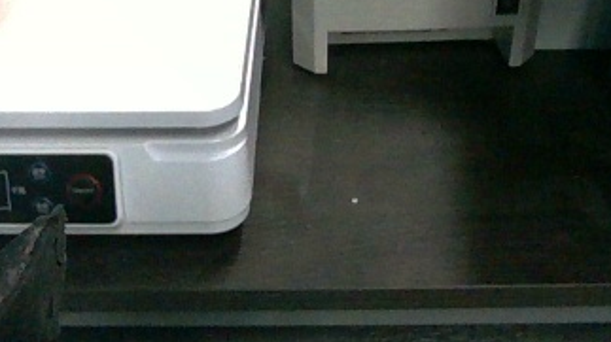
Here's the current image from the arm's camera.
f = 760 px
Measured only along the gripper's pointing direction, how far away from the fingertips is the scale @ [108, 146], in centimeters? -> Approximately 21.0 centimeters.
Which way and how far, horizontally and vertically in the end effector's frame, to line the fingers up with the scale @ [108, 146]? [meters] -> It's 0.100 meters left and 0.141 meters down in the gripper's frame.
